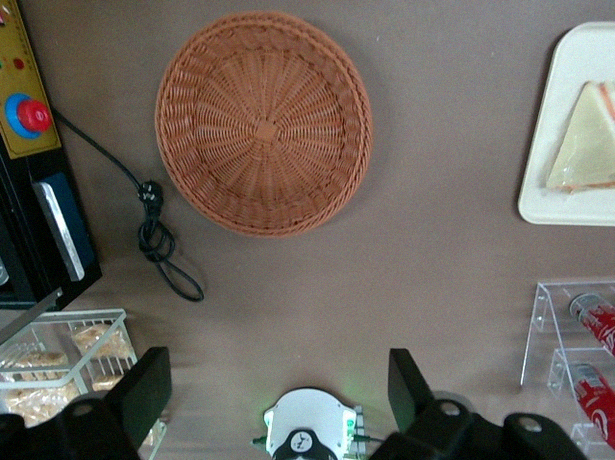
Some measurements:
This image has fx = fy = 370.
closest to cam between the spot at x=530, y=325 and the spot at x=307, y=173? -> The spot at x=307, y=173
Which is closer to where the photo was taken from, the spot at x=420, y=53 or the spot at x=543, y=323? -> The spot at x=420, y=53
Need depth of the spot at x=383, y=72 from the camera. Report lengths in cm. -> 50.5 cm
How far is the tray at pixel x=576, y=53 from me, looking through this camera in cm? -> 47.6 cm
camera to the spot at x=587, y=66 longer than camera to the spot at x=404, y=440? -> Yes
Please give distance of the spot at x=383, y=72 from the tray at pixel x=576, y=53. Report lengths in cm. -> 24.4 cm
